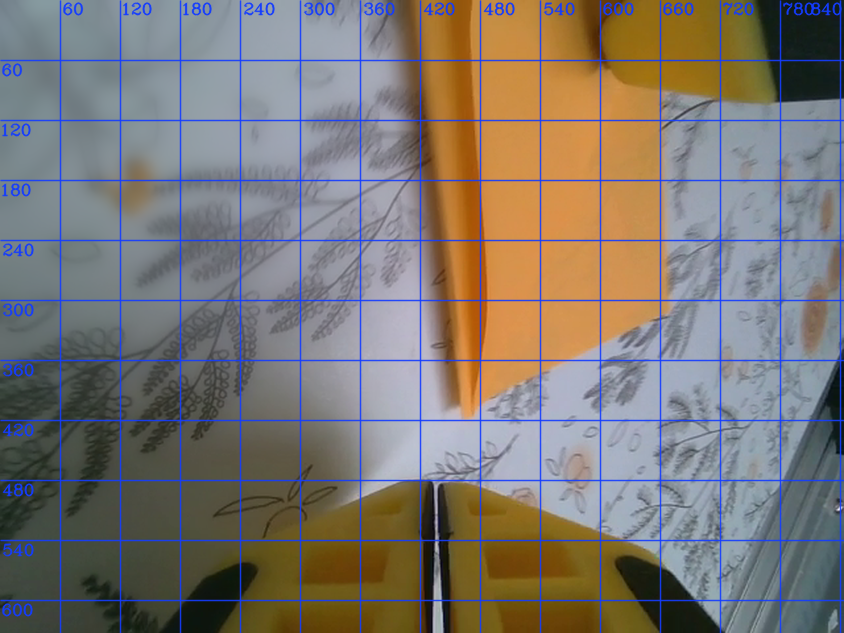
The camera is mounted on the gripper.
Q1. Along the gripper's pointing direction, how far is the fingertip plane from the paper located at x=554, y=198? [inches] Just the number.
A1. 2.5

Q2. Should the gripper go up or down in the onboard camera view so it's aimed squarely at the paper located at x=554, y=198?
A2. up

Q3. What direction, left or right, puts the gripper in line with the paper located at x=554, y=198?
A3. right

